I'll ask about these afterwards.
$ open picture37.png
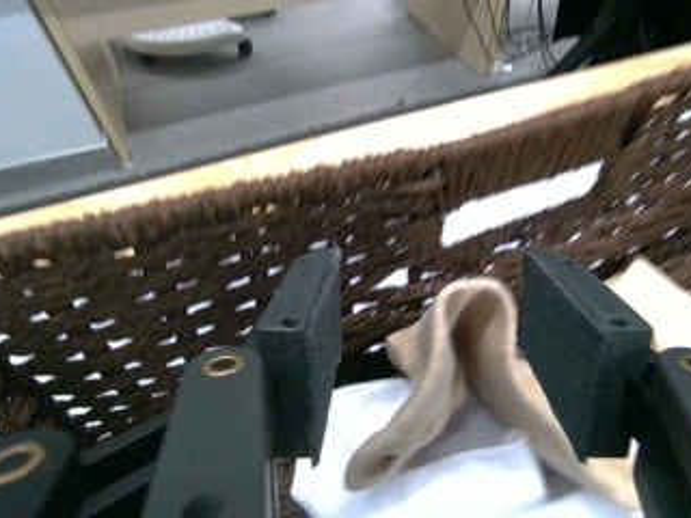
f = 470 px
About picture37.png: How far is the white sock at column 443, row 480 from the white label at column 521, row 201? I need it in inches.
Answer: Best guess: 4.1 in.
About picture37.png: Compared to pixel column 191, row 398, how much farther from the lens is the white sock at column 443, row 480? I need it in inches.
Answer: My estimate is 3.3 in.
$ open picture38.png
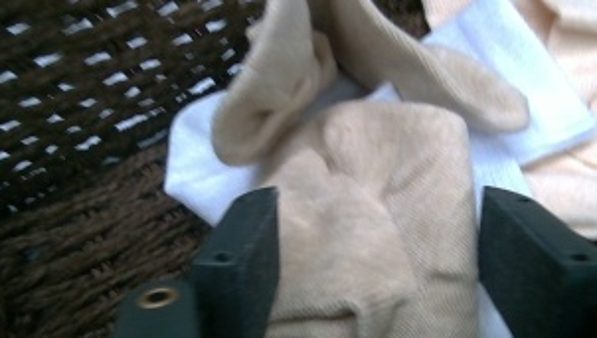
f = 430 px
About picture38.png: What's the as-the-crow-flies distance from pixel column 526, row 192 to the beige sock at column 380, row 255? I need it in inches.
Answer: About 2.6 in apart.
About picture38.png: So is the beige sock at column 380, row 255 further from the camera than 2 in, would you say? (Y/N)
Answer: Y
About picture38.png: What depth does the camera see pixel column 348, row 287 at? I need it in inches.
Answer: It's about 3.9 in away.
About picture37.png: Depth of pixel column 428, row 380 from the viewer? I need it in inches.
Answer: About 5.4 in from the camera.
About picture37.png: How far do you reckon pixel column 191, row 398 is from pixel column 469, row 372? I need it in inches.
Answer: It comes to 4.6 in.
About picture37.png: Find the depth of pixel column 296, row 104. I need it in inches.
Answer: About 59.3 in from the camera.
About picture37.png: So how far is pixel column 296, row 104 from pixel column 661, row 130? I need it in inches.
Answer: They're about 56.2 in apart.
